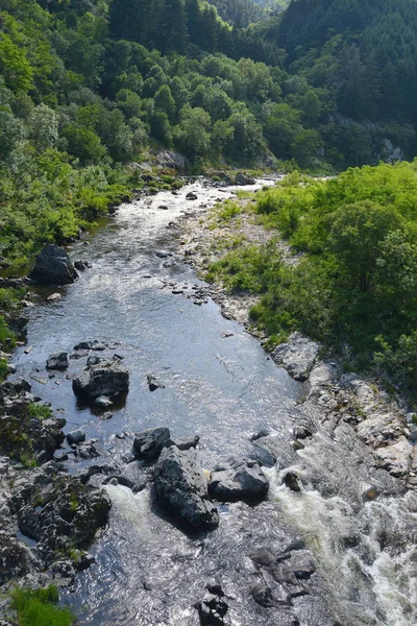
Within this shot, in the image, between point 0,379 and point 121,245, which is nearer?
point 0,379

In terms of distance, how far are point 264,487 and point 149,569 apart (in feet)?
18.5

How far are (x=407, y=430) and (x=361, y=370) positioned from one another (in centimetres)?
499

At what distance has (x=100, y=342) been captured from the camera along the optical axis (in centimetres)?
2953

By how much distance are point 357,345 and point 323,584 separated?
51.1ft

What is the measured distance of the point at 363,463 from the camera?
69.0 ft

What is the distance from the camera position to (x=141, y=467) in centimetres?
1983

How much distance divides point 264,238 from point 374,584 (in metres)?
36.8

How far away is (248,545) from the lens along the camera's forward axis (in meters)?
16.5

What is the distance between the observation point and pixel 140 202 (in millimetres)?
69000

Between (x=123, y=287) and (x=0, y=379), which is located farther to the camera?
(x=123, y=287)

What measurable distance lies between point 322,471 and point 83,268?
28292 millimetres

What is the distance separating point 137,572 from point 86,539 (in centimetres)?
214

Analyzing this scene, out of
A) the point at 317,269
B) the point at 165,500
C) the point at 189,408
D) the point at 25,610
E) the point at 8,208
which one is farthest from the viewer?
the point at 8,208

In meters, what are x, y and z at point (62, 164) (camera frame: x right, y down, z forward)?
(-18.57, -18.84, 60.16)

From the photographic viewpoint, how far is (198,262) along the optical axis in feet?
149

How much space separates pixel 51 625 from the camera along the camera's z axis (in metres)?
12.9

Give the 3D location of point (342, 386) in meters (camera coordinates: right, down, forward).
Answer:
(7.41, 4.06, 26.23)

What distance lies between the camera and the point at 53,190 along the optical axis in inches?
2019

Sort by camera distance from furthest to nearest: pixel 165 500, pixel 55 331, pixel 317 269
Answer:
pixel 317 269 > pixel 55 331 > pixel 165 500

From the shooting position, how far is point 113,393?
24.4m

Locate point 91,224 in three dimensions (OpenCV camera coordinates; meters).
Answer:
(-13.35, -10.03, 54.00)
